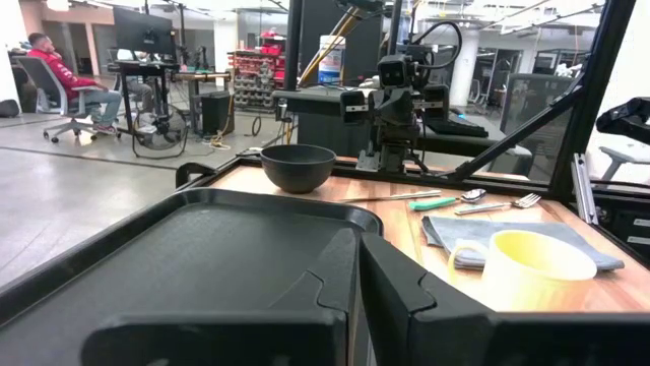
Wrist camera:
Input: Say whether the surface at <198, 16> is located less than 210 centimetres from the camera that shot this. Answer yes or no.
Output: no
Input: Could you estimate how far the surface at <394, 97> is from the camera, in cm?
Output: about 55.8 centimetres
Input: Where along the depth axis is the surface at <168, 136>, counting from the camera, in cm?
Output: about 378.1 centimetres
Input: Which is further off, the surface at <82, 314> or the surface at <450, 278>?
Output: the surface at <450, 278>
